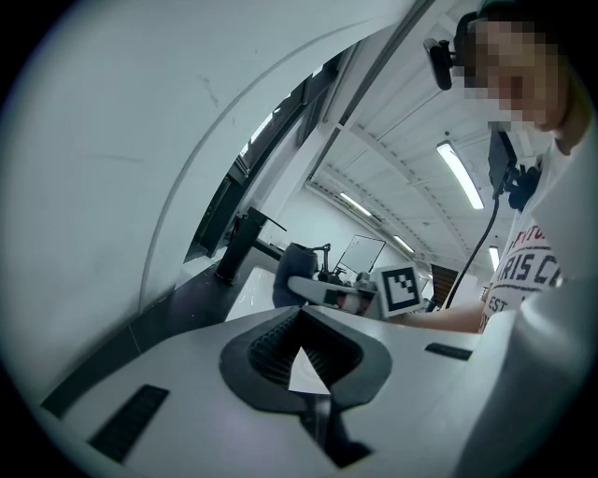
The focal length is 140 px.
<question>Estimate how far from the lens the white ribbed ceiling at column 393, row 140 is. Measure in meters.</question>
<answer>1.69</answer>
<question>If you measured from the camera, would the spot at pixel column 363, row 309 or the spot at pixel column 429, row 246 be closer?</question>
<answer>spot at pixel column 363, row 309</answer>
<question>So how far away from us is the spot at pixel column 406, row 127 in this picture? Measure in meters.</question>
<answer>1.33</answer>
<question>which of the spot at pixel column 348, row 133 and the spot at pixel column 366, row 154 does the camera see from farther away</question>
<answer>spot at pixel column 366, row 154</answer>
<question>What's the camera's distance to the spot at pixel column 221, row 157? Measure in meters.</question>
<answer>0.19</answer>
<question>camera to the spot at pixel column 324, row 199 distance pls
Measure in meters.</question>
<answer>4.35</answer>
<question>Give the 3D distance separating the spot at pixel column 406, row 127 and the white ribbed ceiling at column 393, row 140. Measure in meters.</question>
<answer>0.35</answer>
